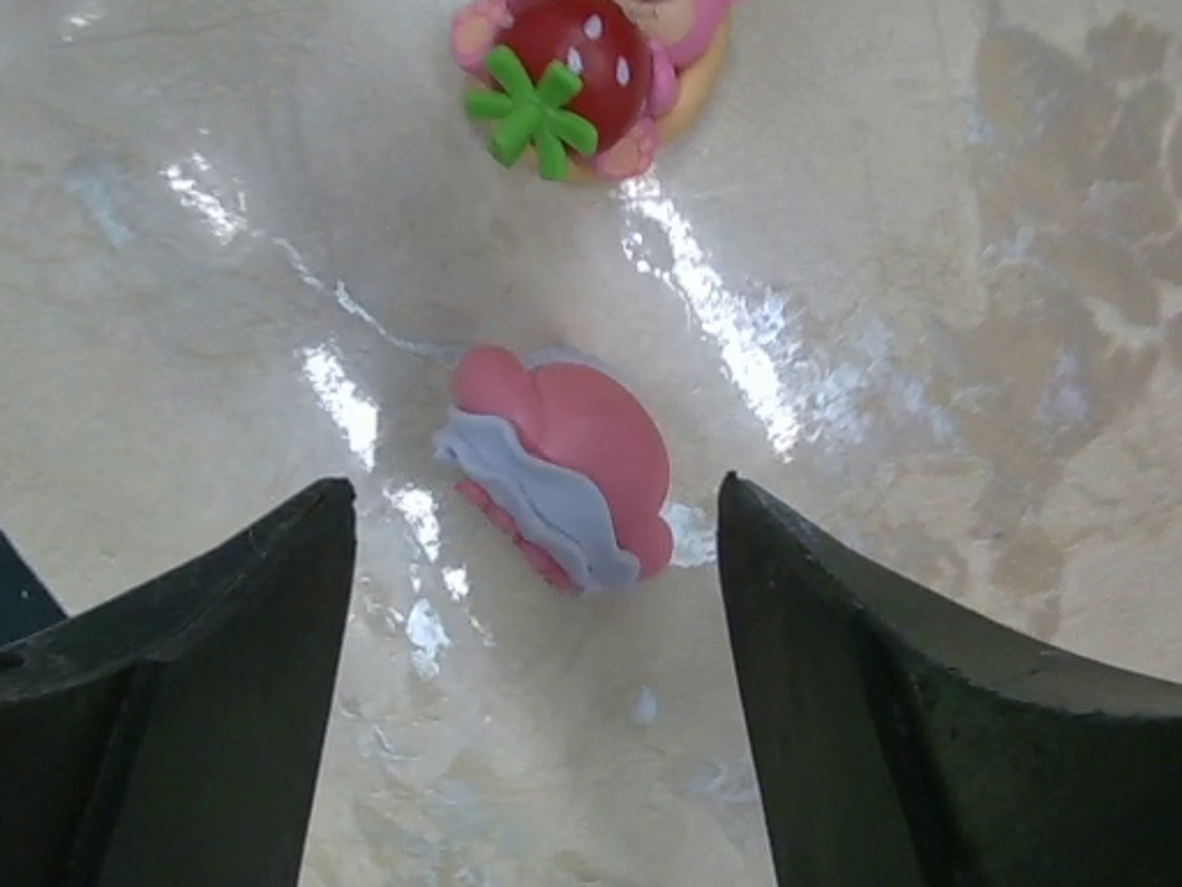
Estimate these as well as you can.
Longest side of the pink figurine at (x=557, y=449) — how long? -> roughly 5.6 centimetres
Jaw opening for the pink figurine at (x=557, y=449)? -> roughly 3.6 centimetres
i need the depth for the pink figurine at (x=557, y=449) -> roughly 16.5 centimetres
